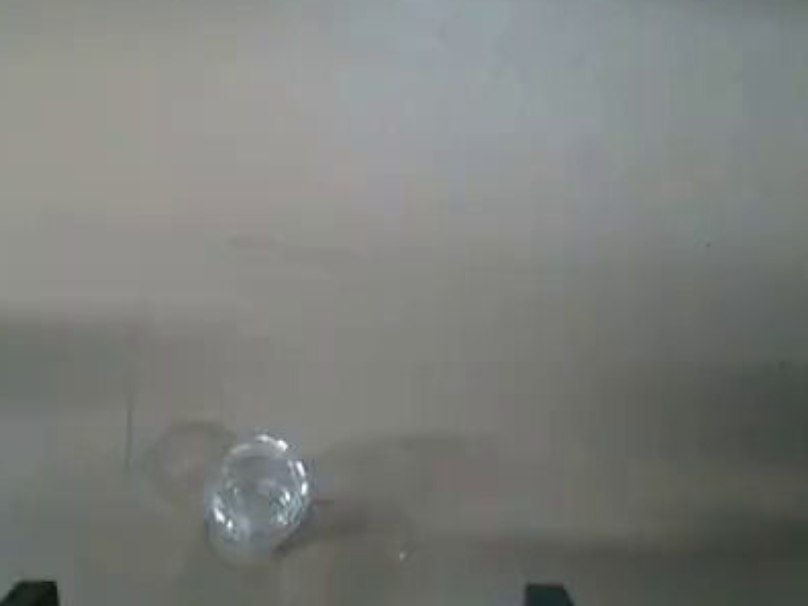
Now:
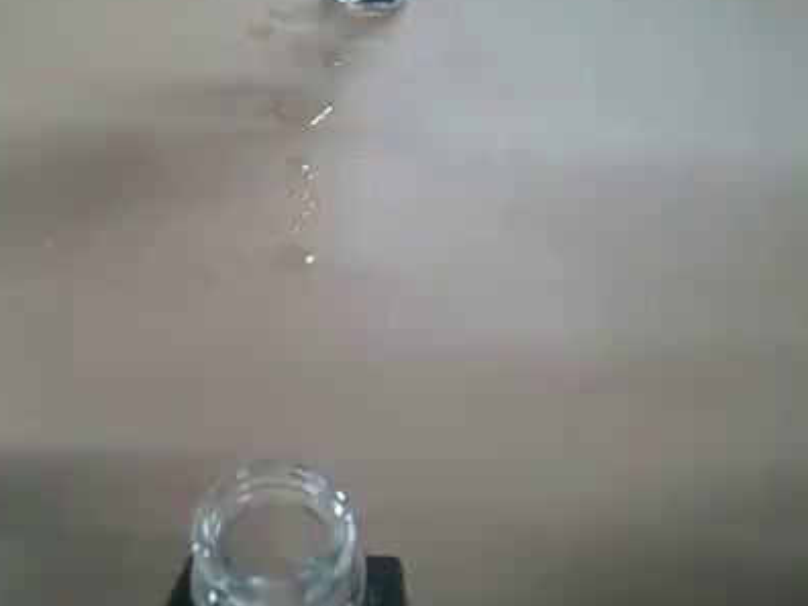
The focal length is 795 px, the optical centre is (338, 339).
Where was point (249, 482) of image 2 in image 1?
moved
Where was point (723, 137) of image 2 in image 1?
out of view
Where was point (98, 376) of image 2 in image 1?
out of view
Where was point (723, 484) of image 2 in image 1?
out of view
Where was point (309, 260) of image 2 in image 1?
out of view
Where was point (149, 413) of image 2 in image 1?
out of view
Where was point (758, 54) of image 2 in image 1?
out of view
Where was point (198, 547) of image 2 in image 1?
moved
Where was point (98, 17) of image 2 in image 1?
out of view
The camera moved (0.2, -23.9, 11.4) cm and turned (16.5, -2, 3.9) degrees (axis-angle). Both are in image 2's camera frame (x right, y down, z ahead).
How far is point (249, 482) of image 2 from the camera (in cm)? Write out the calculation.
In image 1: it moved, so can't triangulate
Depth by eye ≈ 14.4 cm
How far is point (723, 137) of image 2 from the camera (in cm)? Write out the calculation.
In image 1: out of view, so can't triangulate
Depth by eye ≈ 48.6 cm
